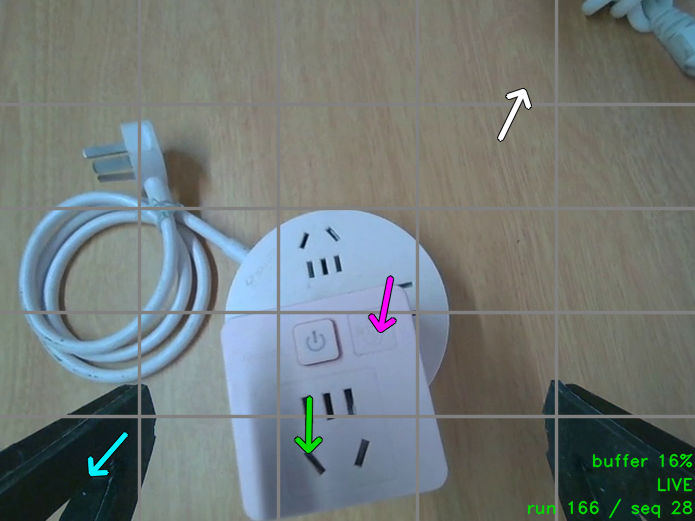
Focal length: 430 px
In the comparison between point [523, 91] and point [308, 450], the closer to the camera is point [308, 450].
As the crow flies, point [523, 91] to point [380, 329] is 18.2 centimetres.
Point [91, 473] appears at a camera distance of 7.4 centimetres.
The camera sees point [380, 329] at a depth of 12.6 centimetres.
